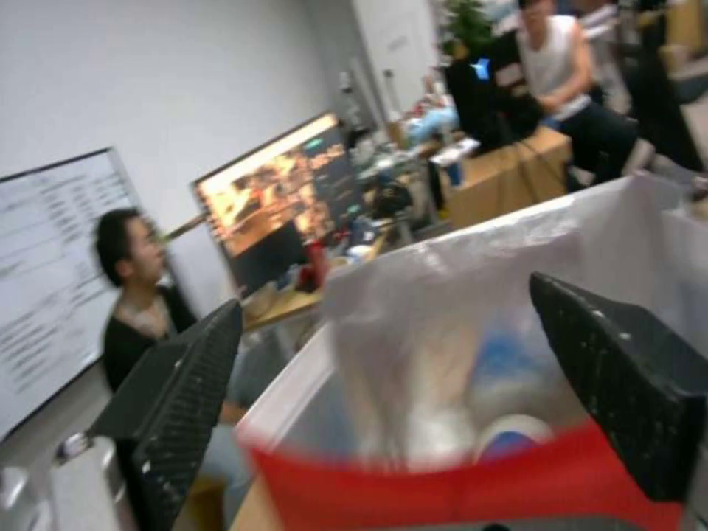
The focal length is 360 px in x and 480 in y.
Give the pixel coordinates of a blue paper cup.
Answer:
[516, 434]

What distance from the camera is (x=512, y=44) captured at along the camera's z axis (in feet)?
5.207

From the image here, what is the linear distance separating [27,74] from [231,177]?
1853 mm

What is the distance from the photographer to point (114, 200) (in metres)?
2.391

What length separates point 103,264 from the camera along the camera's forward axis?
144.5 cm

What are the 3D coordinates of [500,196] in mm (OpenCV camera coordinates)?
(652, -238, 1577)

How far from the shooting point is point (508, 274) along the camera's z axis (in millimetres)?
323

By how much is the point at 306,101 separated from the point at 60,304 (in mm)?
3679

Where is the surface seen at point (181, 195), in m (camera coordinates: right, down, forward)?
(-1.417, -0.454, 2.983)

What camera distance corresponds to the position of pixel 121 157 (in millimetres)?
2598

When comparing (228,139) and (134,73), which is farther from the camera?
(228,139)

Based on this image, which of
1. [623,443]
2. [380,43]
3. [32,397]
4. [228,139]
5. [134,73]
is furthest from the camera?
[380,43]

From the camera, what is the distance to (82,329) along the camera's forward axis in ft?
6.897

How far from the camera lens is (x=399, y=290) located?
14.08 inches

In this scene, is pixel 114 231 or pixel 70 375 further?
pixel 70 375

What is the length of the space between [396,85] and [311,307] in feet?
14.131

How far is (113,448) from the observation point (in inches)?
2.84

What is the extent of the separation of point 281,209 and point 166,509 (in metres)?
1.395
